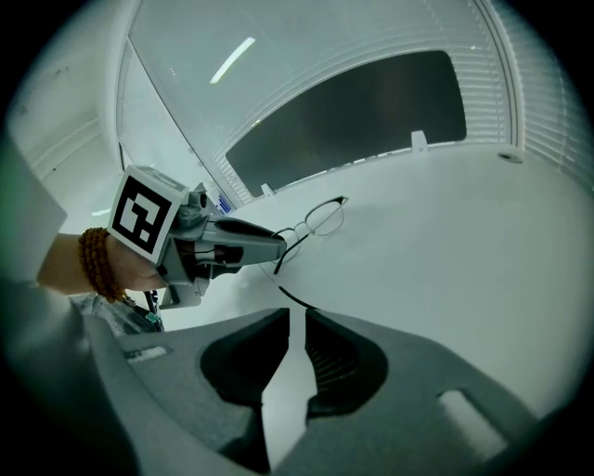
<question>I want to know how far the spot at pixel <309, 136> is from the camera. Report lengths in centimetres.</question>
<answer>Around 36.3 cm</answer>
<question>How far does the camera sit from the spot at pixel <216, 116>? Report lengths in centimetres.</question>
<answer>Around 41.2 cm</answer>
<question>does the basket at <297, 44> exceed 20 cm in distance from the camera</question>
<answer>I can't tell, because I don't see any basket.</answer>
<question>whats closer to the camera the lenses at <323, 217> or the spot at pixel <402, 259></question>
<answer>The spot at pixel <402, 259></answer>
